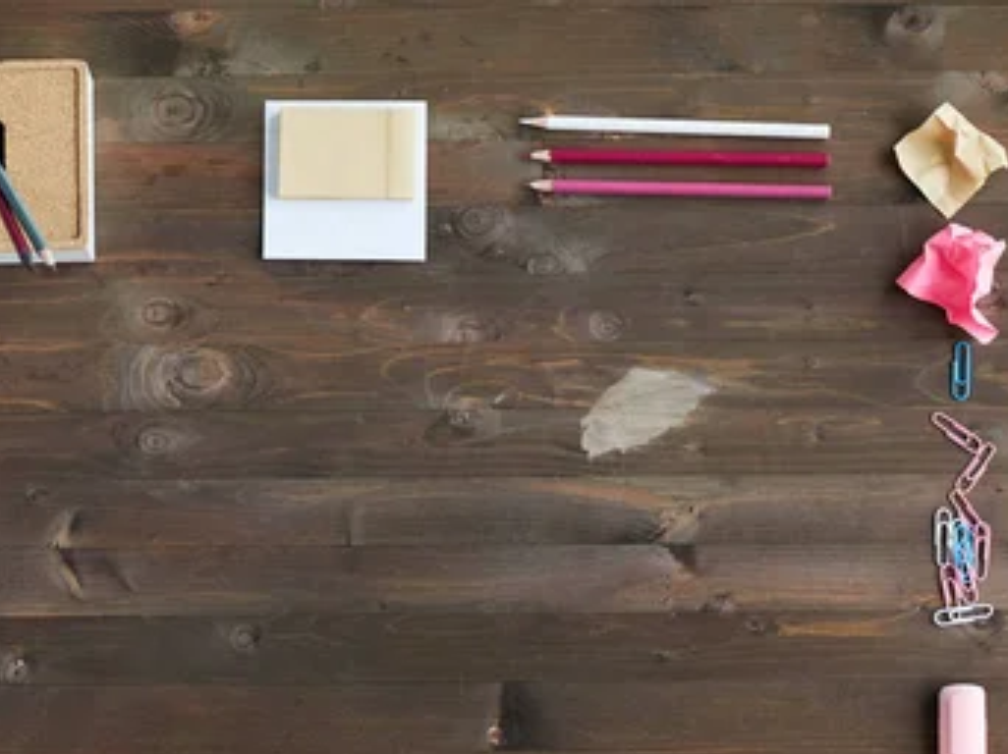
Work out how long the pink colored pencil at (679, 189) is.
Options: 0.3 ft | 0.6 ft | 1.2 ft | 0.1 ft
0.6 ft
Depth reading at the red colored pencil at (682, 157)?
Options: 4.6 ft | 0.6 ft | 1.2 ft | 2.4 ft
4.6 ft
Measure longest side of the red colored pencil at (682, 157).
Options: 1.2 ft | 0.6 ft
0.6 ft
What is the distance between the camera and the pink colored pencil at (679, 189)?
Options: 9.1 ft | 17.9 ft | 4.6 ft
4.6 ft
